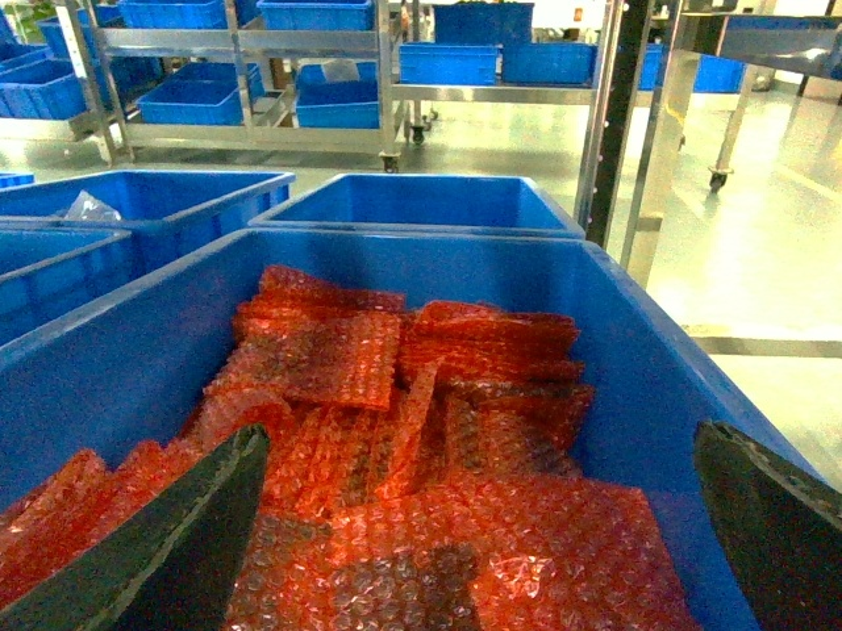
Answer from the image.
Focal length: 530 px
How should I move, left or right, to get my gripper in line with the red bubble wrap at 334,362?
Left
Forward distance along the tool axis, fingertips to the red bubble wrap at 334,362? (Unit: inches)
10.1 in
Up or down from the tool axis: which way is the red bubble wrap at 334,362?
Down
